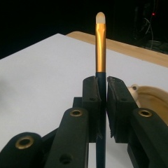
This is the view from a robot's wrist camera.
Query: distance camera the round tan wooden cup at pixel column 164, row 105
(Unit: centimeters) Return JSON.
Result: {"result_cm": 22.6}
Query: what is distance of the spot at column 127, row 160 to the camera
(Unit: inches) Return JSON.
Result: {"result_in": 8.8}
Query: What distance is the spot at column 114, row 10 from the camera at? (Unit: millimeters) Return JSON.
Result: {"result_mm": 1380}
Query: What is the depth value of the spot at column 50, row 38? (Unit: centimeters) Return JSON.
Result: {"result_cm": 63.4}
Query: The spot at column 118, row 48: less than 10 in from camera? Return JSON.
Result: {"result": false}
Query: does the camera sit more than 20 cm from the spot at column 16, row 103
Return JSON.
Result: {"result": true}
